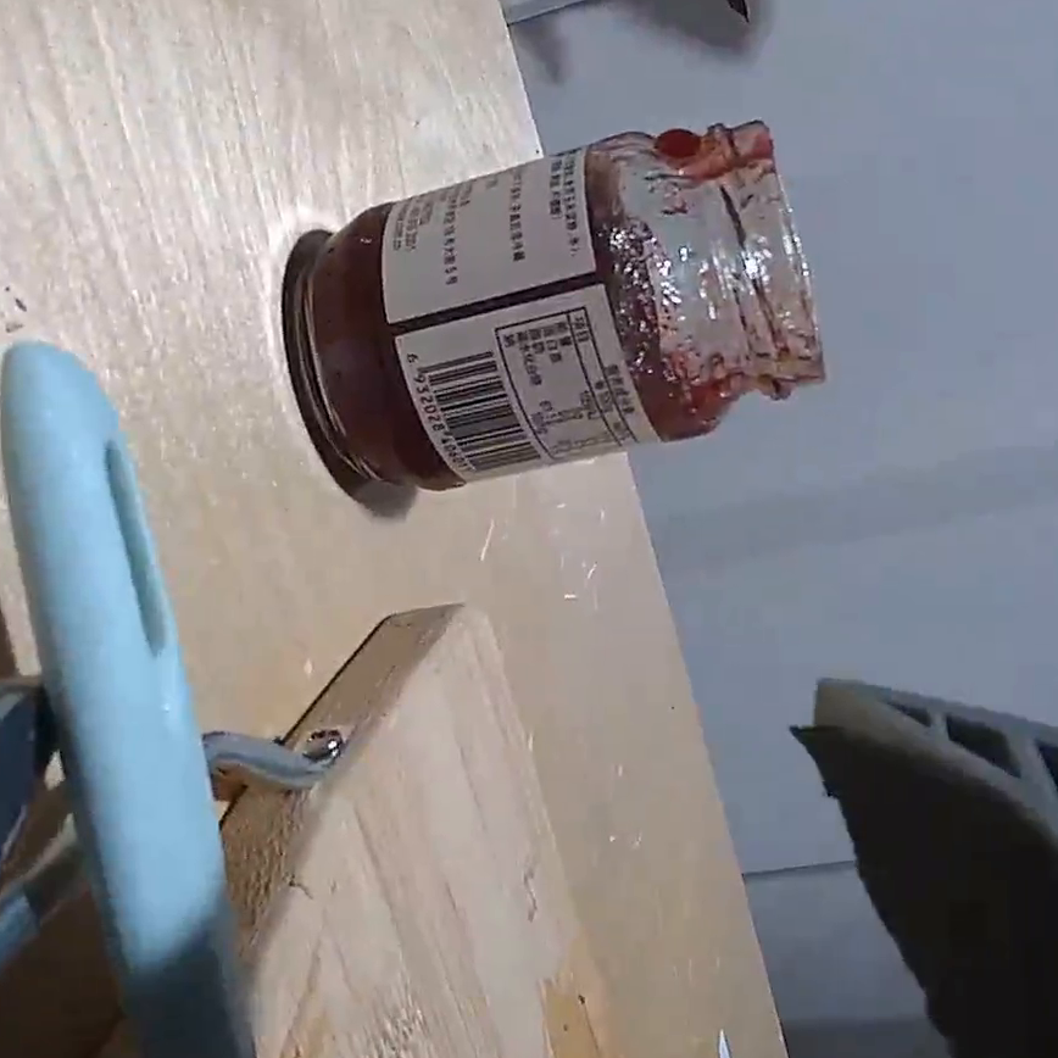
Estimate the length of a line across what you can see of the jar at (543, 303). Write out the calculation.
Physical size: about 5.3 cm
Opposite edges: (507, 170), (585, 455)
Size in the image = sqrt((585 - 507)^2 + (455 - 170)^2) = 295 px
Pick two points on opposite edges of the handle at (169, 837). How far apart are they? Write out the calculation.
Physical size: about 1.1 cm
Opposite edges: (87, 858), (216, 826)
Size in the image = sqrt((216 - 87)^2 + (858 - 826)^2) = 133 px
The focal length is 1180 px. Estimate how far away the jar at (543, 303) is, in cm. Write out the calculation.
Depth = focal length * physical size / size in the image = 1180 * 5.3 / 295 = 21.2 cm
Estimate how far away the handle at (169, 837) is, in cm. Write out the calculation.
Depth = focal length * physical size / size in the image = 1180 * 1.1 / 133 = 9.8 cm
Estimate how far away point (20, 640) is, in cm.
13.9
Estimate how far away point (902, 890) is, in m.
0.098
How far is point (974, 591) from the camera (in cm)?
155.2
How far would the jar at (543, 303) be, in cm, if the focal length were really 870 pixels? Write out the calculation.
Depth = focal length * physical size / size in the image = 870 * 5.3 / 295 = 15.6 cm
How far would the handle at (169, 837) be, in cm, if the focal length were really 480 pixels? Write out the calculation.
Depth = focal length * physical size / size in the image = 480 * 1.1 / 133 = 4.0 cm
